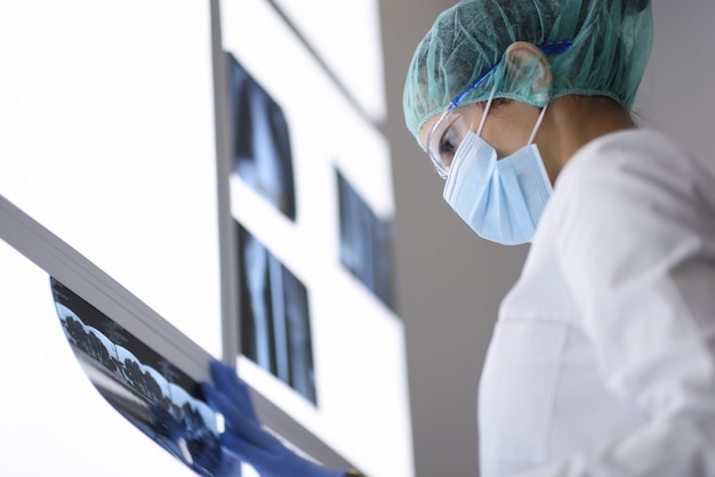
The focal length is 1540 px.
(1) Roughly how long would you say the eyeglasses is?
A: 0.6 ft
B: 1.1 ft
Solution: A
